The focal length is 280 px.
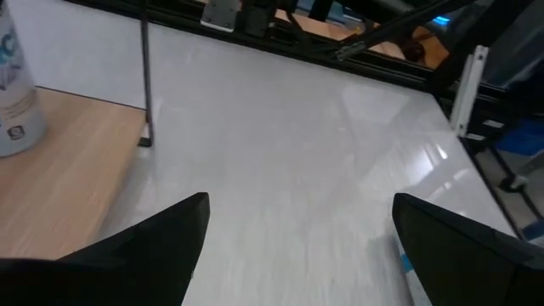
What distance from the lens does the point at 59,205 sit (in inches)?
7.16

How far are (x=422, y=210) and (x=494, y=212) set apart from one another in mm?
386

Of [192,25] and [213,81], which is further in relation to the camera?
[192,25]

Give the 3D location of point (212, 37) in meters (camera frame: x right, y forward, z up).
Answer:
(-0.096, 0.426, 0.184)

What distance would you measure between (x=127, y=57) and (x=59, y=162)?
0.202 metres

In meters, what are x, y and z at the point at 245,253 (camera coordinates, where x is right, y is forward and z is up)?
(-0.026, 0.243, -0.087)

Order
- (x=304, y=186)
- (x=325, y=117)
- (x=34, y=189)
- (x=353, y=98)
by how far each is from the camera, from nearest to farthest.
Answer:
(x=34, y=189) < (x=304, y=186) < (x=325, y=117) < (x=353, y=98)

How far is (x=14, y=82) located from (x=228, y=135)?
7.43 inches

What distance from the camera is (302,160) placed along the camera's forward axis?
1.080 feet

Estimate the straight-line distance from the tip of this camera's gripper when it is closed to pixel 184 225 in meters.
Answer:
0.046

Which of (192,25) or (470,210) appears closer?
(470,210)

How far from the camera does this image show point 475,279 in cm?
6.8

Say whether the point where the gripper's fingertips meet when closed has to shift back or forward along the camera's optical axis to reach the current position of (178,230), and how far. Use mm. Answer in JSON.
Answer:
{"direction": "back", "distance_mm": 31}

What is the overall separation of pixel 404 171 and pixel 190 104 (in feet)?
0.956

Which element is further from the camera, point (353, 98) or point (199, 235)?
point (353, 98)

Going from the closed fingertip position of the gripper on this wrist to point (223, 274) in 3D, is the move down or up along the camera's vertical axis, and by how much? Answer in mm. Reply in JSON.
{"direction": "down", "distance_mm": 79}

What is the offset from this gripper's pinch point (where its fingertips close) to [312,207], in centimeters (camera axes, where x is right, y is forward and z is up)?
(3.0, 18.3, -3.6)

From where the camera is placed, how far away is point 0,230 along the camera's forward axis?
16.4 cm

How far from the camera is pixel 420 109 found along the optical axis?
0.482 meters

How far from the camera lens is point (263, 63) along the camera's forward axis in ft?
1.396

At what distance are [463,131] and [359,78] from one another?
20.1 centimetres

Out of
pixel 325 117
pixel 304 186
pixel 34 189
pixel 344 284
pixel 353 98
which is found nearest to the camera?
pixel 34 189

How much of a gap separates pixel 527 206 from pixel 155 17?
83.35 inches

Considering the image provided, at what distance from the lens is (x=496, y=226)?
1.172 ft

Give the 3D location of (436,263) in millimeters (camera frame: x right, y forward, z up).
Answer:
(48, 82, -32)

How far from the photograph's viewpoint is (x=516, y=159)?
6.111 feet

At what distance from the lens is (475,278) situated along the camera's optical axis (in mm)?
68
